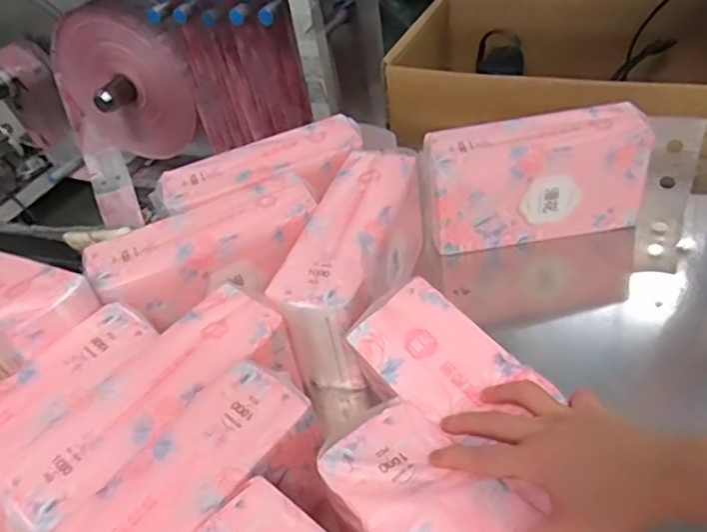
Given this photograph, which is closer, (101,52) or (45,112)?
(101,52)

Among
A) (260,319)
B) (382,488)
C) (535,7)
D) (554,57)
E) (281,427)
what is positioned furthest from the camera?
(554,57)

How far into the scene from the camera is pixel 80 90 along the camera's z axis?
76.88 inches

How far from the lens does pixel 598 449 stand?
14.90 inches

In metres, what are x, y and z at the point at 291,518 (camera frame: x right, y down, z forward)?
(-0.043, 0.174, 0.431)

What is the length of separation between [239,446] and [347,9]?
4.565ft

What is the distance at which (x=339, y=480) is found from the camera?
44.6 cm

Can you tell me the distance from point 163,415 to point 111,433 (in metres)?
0.043

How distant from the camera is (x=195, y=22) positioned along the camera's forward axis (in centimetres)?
158.1

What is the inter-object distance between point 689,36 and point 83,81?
5.403ft

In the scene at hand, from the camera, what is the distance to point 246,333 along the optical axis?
568mm

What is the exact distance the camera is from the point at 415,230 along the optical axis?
2.505ft

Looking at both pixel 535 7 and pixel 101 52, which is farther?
pixel 101 52

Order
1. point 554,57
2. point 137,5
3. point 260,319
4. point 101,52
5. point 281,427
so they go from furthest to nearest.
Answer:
point 101,52 > point 137,5 > point 554,57 > point 260,319 > point 281,427

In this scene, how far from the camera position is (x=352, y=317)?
0.584 metres

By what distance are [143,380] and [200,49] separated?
4.285 feet

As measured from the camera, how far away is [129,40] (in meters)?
1.729

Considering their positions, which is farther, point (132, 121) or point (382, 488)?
point (132, 121)

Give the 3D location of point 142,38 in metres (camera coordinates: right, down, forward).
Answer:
(-0.576, -0.620, 1.703)

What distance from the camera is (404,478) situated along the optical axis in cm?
44.0

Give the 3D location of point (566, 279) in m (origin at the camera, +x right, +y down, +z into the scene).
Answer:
(0.272, 0.017, 0.798)

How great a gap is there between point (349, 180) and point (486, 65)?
25.63 inches

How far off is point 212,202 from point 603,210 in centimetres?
46.9
